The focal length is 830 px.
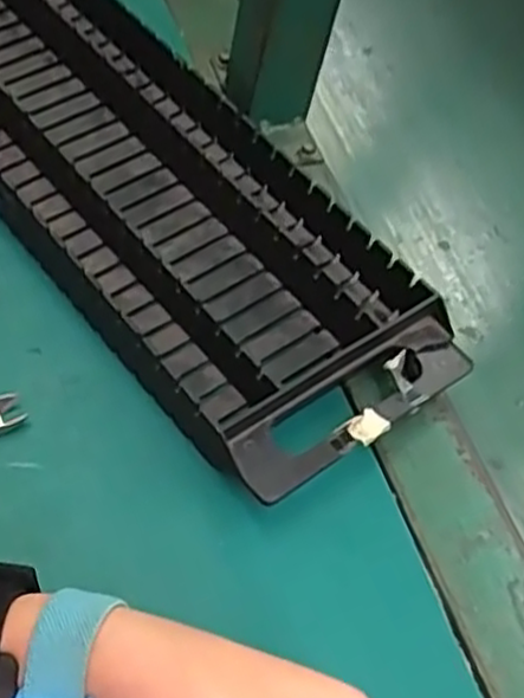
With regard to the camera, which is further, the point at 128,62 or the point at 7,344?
the point at 128,62

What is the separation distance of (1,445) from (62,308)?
83mm

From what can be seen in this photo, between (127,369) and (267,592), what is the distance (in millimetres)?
129

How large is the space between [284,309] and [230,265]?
0.039 meters

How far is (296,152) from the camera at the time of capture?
0.504 m

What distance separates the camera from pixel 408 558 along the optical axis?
0.368 m

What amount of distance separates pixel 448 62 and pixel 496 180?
4.33 inches

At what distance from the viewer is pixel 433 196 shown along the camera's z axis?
819 millimetres

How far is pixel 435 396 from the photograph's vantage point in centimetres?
40.9

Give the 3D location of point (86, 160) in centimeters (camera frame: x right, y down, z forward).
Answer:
(-9.8, -10.2, 47.5)

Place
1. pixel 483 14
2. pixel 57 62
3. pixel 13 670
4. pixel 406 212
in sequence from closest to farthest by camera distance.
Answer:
pixel 13 670 < pixel 57 62 < pixel 483 14 < pixel 406 212

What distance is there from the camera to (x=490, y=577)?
1.217 feet

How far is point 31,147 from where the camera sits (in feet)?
1.544

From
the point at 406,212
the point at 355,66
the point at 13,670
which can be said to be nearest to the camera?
the point at 13,670

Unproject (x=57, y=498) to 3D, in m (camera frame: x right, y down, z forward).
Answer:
(-0.091, 0.066, 0.357)

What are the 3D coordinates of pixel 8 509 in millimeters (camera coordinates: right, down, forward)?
(-111, 70, 349)

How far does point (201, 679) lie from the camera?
0.219 m

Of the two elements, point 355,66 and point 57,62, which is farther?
point 355,66

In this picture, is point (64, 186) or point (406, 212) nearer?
point (64, 186)

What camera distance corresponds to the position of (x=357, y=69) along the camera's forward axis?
0.584 m

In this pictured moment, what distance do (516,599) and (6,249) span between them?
30.5cm

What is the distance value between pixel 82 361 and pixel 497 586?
0.714ft

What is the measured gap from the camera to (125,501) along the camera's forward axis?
36.2cm
